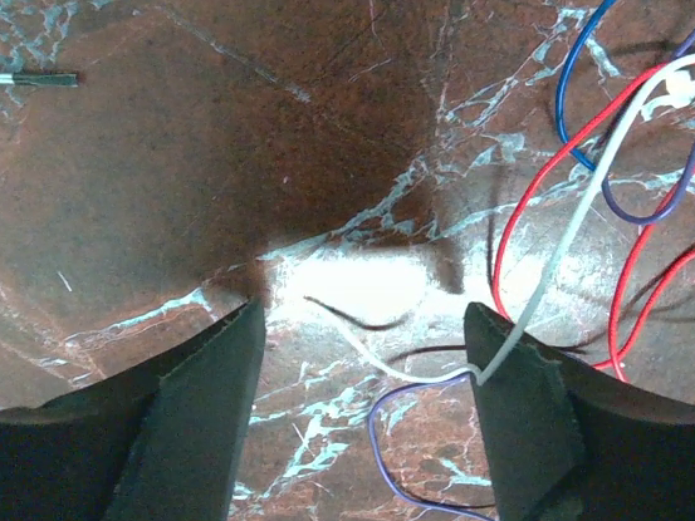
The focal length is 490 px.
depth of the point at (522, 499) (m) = 0.096
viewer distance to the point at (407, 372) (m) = 0.171
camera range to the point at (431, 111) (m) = 0.128
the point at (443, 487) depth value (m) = 0.203
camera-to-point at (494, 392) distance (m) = 0.117
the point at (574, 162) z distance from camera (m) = 0.136
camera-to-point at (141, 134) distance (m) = 0.129
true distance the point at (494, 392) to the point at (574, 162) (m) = 0.069
